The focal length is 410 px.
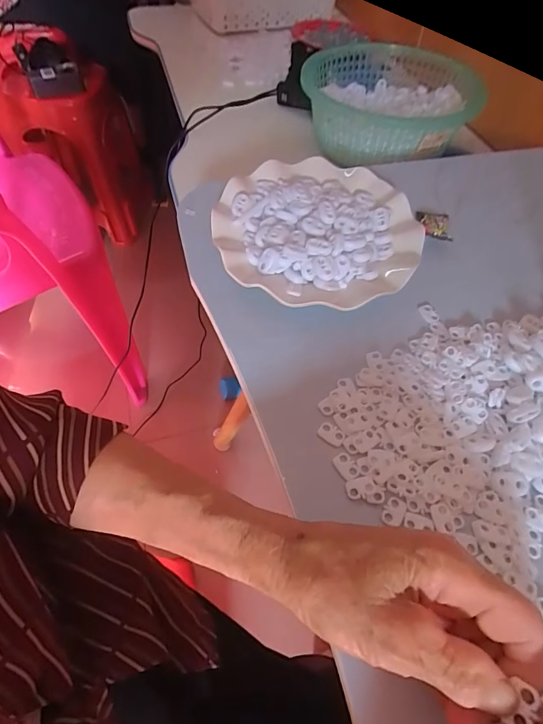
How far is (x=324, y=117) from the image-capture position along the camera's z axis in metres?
0.52

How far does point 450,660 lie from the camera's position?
163mm

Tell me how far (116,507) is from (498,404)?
0.871 ft

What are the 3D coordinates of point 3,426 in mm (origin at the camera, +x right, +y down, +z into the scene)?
(-159, 38, 246)

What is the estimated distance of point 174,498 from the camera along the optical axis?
23.1 centimetres

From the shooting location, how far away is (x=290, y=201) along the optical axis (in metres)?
0.37

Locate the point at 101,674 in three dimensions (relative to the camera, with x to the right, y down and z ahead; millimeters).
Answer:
(-121, 223, 295)

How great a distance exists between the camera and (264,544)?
0.20 meters

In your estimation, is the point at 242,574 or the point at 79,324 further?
the point at 79,324

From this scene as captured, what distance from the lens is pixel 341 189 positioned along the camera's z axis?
0.39 m

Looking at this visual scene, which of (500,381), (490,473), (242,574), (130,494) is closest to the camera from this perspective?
(242,574)

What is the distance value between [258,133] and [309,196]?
40.6 centimetres

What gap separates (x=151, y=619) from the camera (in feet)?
1.02

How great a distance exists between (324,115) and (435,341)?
35.4 cm

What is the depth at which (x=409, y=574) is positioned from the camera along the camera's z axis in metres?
0.18

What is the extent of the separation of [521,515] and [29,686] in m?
0.31

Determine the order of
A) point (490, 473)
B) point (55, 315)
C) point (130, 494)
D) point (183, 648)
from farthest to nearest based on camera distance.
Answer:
point (55, 315) → point (183, 648) → point (490, 473) → point (130, 494)

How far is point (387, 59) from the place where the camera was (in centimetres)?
58.7

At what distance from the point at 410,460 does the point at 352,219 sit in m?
0.21

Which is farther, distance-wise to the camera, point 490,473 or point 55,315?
point 55,315

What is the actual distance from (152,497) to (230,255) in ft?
0.65

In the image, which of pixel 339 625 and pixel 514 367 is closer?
pixel 339 625

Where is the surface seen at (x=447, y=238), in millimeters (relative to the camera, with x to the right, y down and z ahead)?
(159, -112, 376)
